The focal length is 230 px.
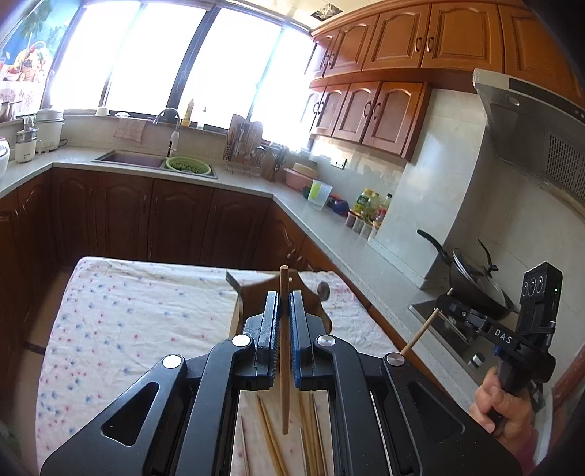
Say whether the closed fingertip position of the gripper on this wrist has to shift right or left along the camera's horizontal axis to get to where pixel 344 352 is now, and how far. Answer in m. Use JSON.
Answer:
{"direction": "right", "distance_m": 0.022}

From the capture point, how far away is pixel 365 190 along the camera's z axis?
1327 mm

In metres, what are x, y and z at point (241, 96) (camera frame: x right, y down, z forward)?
(-0.338, -1.217, 1.613)

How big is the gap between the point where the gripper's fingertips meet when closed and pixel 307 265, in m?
0.853

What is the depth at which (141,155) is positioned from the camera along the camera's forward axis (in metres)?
1.280

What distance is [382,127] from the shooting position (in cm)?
97.2

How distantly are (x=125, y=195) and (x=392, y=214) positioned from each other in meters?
1.392

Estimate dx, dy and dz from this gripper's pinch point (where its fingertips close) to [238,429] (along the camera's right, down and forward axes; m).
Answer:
(-0.063, 0.242, 0.110)

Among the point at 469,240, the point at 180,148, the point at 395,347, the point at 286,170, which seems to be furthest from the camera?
the point at 286,170

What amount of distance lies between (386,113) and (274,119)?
44.77 inches

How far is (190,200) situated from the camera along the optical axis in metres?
1.193

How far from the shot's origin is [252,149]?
59.62 inches

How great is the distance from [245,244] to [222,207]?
302 mm

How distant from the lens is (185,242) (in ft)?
4.287

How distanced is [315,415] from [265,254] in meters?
1.096

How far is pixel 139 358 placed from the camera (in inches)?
11.05

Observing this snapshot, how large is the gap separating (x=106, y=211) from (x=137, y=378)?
3.786ft

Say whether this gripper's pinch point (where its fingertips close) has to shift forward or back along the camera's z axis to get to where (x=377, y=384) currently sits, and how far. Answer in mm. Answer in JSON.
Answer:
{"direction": "back", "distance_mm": 70}

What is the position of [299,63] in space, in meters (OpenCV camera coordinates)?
(0.171, -1.624, 1.610)

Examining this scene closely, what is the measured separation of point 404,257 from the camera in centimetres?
88.1

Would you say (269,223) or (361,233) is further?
(269,223)

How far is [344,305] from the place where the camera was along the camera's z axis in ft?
2.061

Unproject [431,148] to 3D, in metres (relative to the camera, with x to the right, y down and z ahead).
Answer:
(0.661, -0.403, 0.770)

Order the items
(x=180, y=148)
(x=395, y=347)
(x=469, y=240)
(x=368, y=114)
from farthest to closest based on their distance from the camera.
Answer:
1. (x=180, y=148)
2. (x=368, y=114)
3. (x=469, y=240)
4. (x=395, y=347)

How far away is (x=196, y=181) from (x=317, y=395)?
1149 millimetres

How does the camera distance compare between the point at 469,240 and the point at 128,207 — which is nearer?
the point at 469,240

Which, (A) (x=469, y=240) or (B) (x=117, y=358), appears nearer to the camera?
(B) (x=117, y=358)
